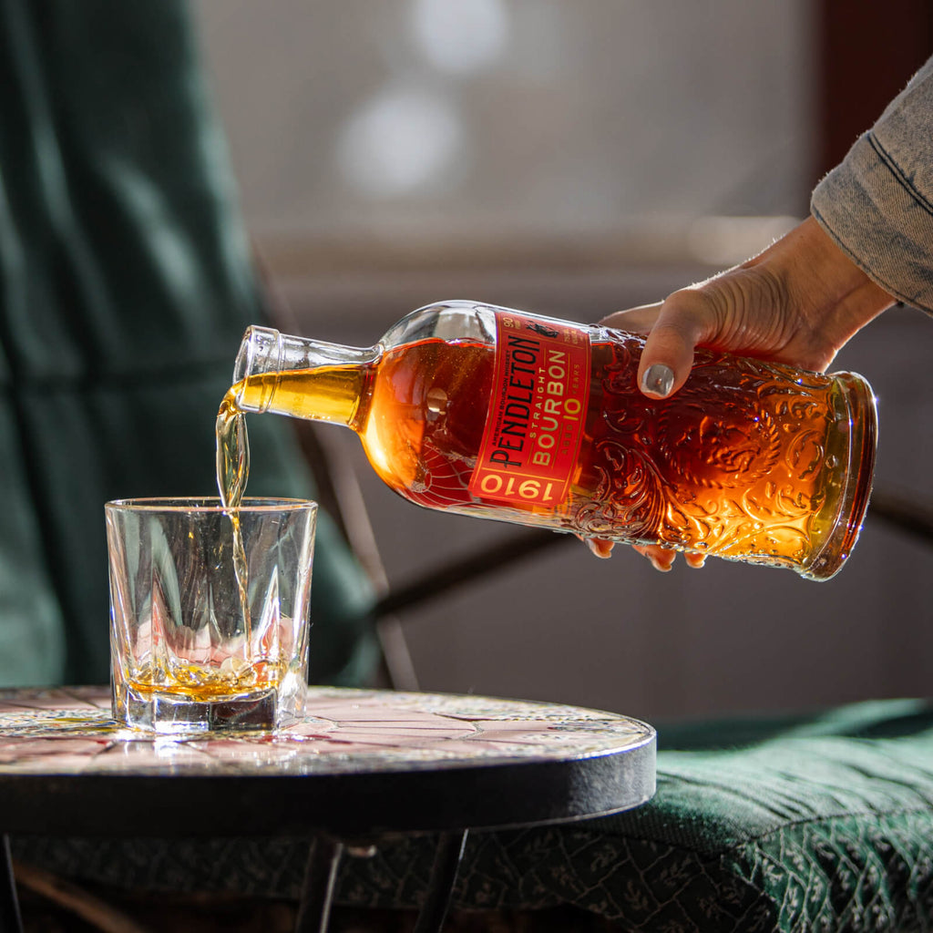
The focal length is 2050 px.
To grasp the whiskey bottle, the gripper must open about 9.2 cm.
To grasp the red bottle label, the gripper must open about 4.1 cm.
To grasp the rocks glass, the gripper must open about 8.2 cm.
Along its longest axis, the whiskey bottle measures 28.8 cm.
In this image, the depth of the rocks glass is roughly 84.6 cm.
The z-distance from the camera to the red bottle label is 87.0 cm.
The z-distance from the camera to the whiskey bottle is 88.3 cm.
